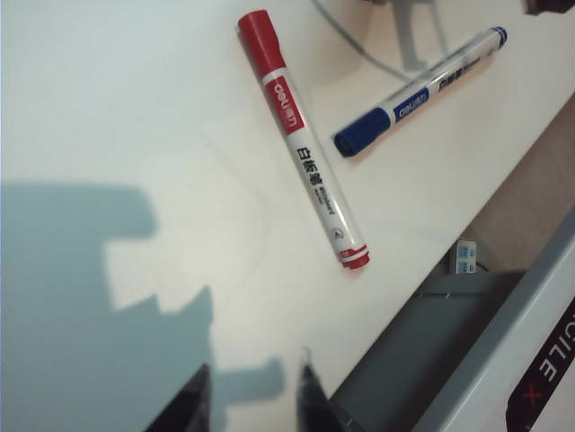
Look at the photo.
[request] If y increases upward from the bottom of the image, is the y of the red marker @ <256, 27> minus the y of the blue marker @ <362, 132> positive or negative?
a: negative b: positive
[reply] b
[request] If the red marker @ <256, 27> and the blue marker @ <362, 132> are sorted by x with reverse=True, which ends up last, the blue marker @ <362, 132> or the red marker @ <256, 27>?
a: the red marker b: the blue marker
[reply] a
